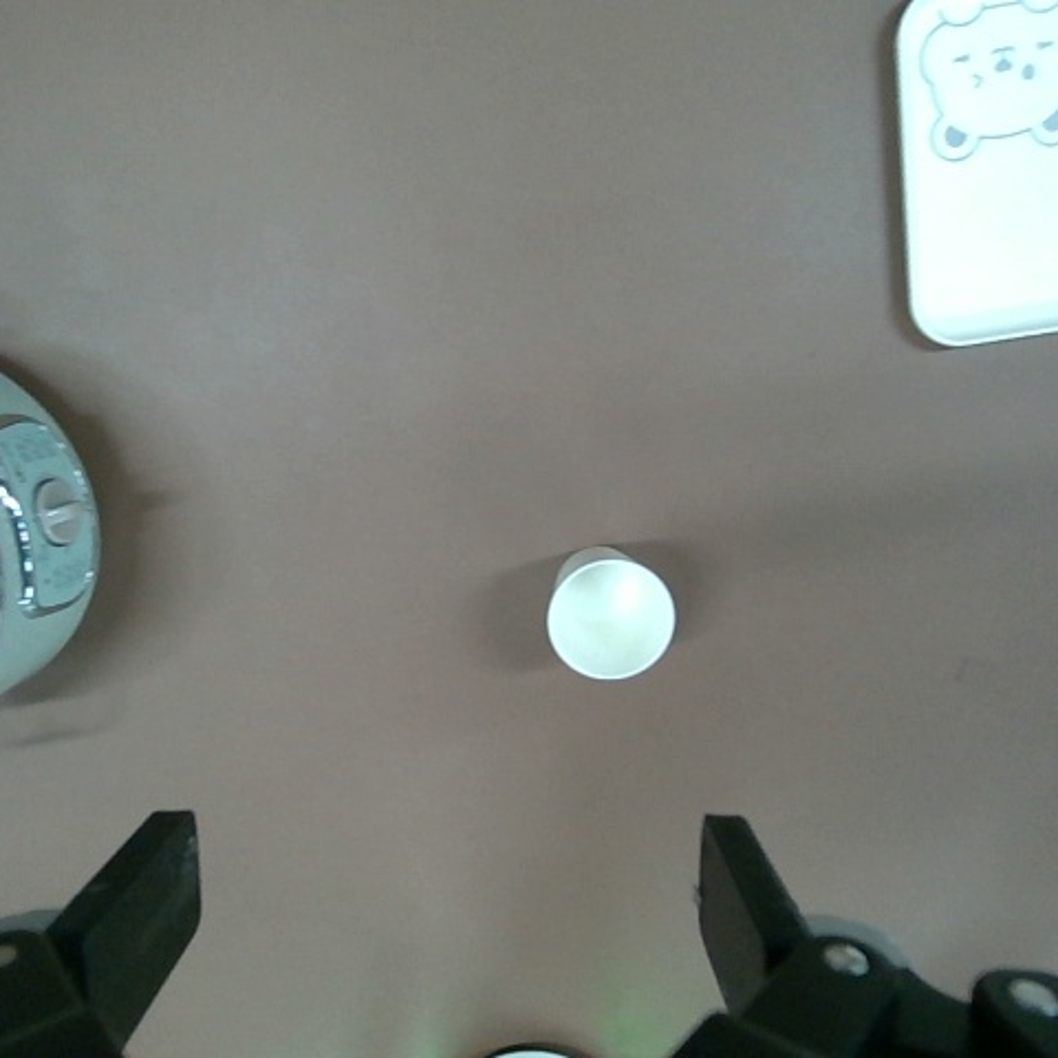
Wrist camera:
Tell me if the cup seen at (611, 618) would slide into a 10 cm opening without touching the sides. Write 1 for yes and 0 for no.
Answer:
1
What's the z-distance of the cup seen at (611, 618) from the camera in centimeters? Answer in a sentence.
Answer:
The photo places the cup seen at (611, 618) at a depth of 52.6 cm.
